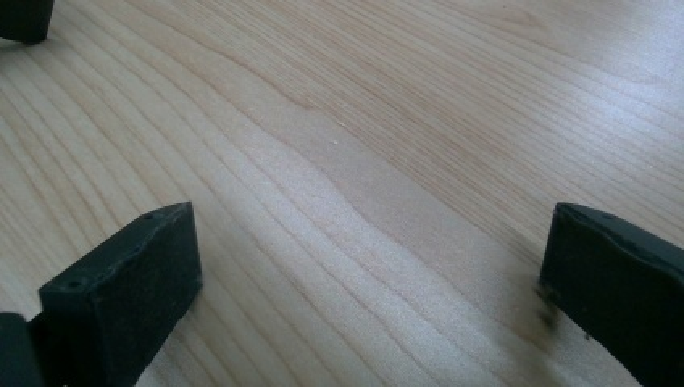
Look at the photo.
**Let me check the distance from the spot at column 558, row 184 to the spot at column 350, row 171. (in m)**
0.065 meters

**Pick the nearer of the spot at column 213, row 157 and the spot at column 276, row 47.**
The spot at column 213, row 157

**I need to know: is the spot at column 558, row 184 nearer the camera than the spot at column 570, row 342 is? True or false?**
False

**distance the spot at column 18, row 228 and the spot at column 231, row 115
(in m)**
0.070 meters

